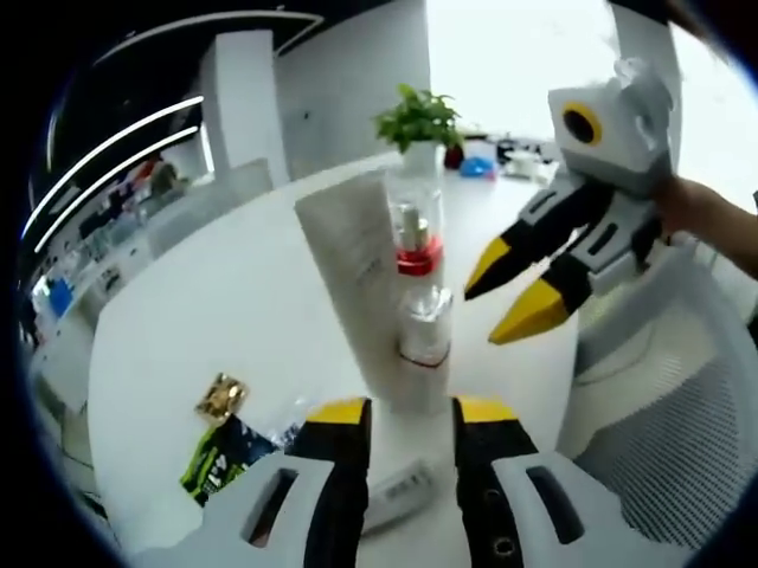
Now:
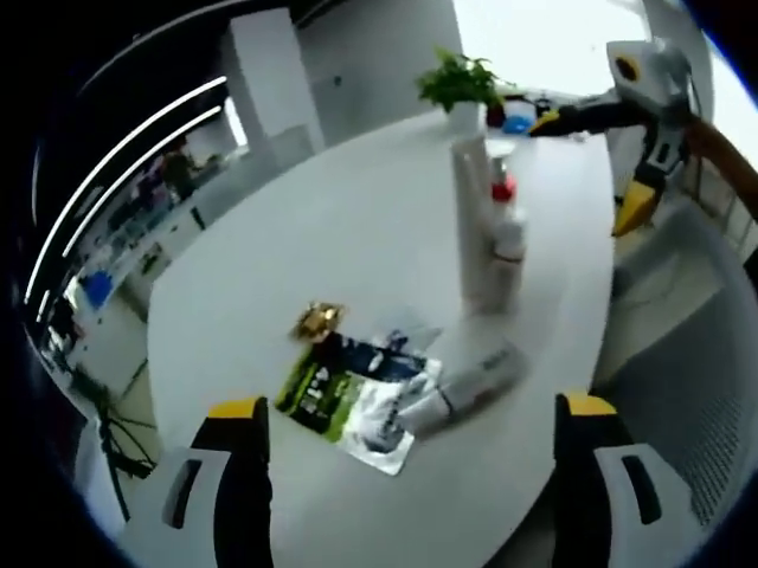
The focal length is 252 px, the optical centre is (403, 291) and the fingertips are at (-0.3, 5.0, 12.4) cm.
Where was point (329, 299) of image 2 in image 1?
[236, 374]
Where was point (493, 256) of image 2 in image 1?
[399, 355]
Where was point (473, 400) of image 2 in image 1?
[369, 530]
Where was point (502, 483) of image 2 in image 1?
out of view
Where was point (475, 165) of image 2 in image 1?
[360, 232]
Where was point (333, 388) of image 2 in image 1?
[230, 479]
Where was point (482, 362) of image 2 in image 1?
[387, 490]
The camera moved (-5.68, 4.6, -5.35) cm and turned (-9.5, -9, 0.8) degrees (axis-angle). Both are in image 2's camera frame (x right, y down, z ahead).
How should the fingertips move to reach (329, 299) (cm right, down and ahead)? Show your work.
In image 1: (236, 374)
Lens distortion: too large to triangulate
Depth ≈ 33.2 cm
Right of the camera ≈ -10.0 cm
Down from the camera ≈ 1.2 cm
Offset = (right, down, depth) − fingertips = (-10.0, 1.2, 33.2) − (-0.3, 5.0, 12.4) = (-9.7, -3.8, 20.8) cm
Between the fingers? no
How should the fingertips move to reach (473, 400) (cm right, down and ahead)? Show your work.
In image 1: (369, 530)
Lens distortion: too large to triangulate
Depth ≈ 18.9 cm
Right of the camera ≈ 5.8 cm
Down from the camera ≈ 9.1 cm
Offset = (right, down, depth) − fingertips = (5.8, 9.1, 18.9) − (-0.3, 5.0, 12.4) = (6.1, 4.1, 6.5) cm
Between the fingers? no
